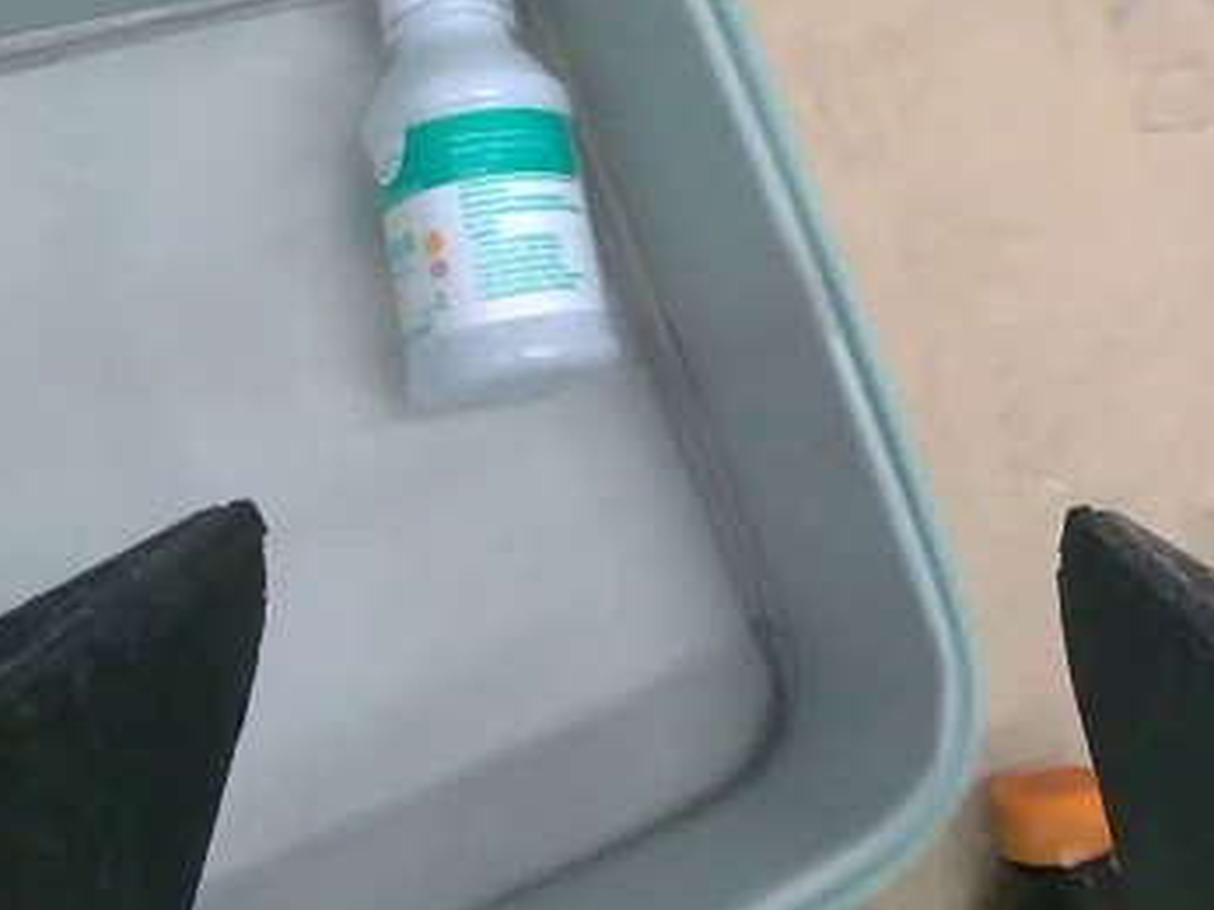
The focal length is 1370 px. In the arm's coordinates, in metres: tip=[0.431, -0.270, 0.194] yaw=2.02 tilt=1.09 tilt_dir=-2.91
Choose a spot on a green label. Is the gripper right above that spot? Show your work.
Green label: at (505, 141)
Where the gripper would land: (398, 565)
Offset right in the image ≈ 0.010 m
Offset up in the image ≈ 0.085 m
Image right, in the arm's axes = (cos(yaw), sin(yaw)) = (cos(2.02), sin(2.02)) = (-0.434, 0.901)
Image up, in the arm's axes = (-sin(yaw), cos(yaw)) = (-0.901, -0.434)
Move = offset right × image right + offset up × image up = 0.010 × (-0.434, 0.901) + 0.085 × (-0.901, -0.434) = (-0.081, -0.028) m
Goal = tip + move = (0.431, -0.270) + (-0.081, -0.028) = (0.350, -0.298) m
Length of the move = √((-0.081)² + (-0.028)²) = 0.086 m
Lined up (within 0.02 m)? 0.086 ≥ 0.02, so no
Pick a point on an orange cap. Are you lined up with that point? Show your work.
Orange cap: at (1047, 810)
Where the gripper would land: (398, 565)
Offset right in the image ≈ 0.157 m
Offset up in the image ≈ -0.059 m
Image right, in the arm's axes = (cos(yaw), sin(yaw)) = (cos(2.02), sin(2.02)) = (-0.434, 0.901)
Image up, in the arm's axes = (-sin(yaw), cos(yaw)) = (-0.901, -0.434)
Move = offset right × image right + offset up × image up = 0.157 × (-0.434, 0.901) + (-0.059) × (-0.901, -0.434) = (-0.015, 0.167) m
Goal = tip + move = (0.431, -0.270) + (-0.015, 0.167) = (0.416, -0.103) m
Length of the move = √((-0.015)² + 0.167²) = 0.168 m
Lined up (within 0.02 m)? 0.168 ≥ 0.02, so no
